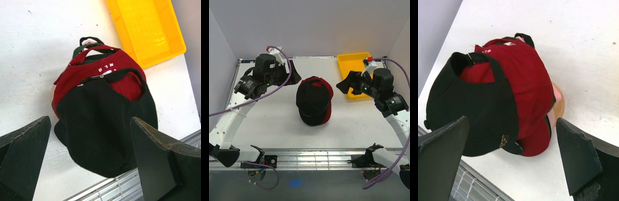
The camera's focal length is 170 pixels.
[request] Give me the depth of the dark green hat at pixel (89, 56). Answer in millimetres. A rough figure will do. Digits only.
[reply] 285
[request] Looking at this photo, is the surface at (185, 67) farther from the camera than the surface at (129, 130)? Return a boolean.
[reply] true
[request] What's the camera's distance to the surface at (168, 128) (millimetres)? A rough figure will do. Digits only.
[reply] 646
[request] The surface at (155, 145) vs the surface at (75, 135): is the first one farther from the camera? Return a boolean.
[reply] false
